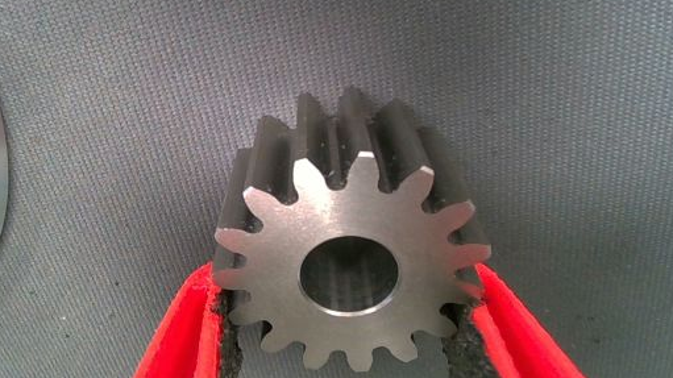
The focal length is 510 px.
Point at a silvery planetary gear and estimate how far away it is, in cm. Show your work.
Position in the image: (337, 279)
Edge pixels: (263, 117), (410, 359)
Span in the image = √((410 - 263)² + (359 - 117)²) = 283 px
Actual span ≈ 4.7 cm
Depth = focal length · actual span / span in the image = 510 · 4.7 / 283 = 8.5 cm
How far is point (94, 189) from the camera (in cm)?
9.8
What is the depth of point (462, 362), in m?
0.080
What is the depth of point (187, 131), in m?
0.092
